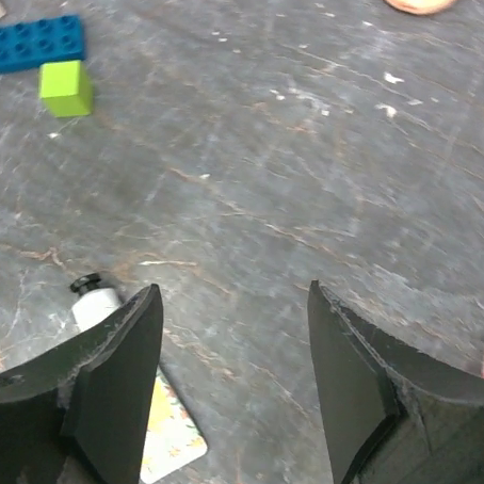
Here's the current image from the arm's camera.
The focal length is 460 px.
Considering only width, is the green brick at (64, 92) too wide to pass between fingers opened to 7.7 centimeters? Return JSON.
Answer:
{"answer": false}
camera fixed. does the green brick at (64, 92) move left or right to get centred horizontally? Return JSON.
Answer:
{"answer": "right"}
